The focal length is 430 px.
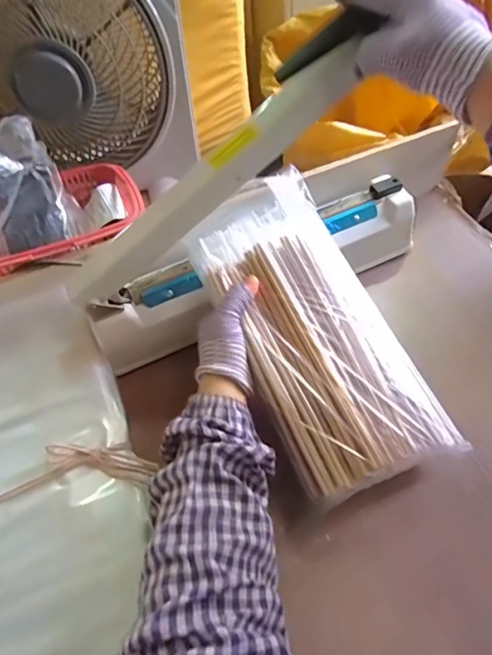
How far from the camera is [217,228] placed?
45.6cm

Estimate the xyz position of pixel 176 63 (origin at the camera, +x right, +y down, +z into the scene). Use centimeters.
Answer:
(-8.6, -33.0, 52.7)

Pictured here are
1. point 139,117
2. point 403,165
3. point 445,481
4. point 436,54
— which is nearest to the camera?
point 436,54

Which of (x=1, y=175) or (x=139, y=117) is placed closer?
(x=1, y=175)

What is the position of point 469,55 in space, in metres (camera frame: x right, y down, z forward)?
(0.140, -0.170, 0.261)

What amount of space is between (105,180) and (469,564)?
604mm

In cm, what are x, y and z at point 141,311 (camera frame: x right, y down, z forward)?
(-11.3, -1.8, 46.9)

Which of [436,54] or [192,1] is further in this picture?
[192,1]

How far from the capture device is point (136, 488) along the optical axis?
0.406 metres

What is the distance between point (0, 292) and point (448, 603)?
54.2cm

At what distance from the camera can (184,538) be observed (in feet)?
1.013

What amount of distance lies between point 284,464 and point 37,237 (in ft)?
1.226

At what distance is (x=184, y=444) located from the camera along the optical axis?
0.369 meters

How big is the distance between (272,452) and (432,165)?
491 millimetres

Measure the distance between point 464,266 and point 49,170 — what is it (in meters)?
0.578

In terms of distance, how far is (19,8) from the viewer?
1.484 ft

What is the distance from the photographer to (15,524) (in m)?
0.382

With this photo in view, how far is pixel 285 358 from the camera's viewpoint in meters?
0.406

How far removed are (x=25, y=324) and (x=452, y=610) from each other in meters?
0.510

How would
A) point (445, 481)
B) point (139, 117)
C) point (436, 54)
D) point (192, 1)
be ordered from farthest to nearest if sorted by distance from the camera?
point (192, 1)
point (139, 117)
point (445, 481)
point (436, 54)

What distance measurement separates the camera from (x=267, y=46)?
662 mm

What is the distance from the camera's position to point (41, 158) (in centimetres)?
51.7
